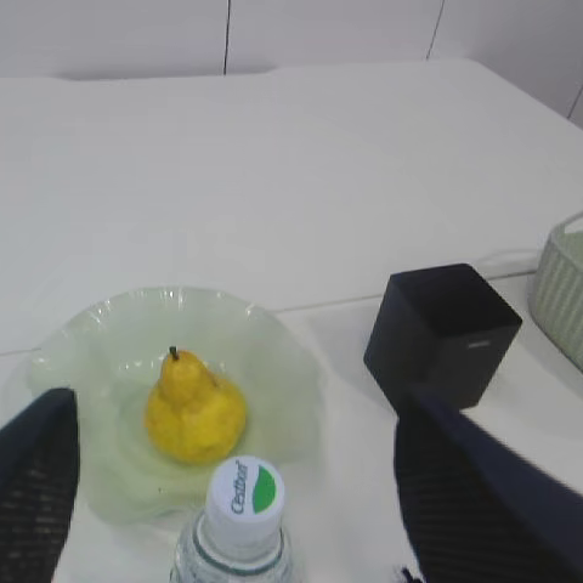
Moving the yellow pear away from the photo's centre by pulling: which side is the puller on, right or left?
left
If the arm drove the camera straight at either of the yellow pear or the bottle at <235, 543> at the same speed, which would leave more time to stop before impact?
the yellow pear
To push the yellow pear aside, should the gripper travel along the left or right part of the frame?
left
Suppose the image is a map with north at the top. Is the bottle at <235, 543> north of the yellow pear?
no
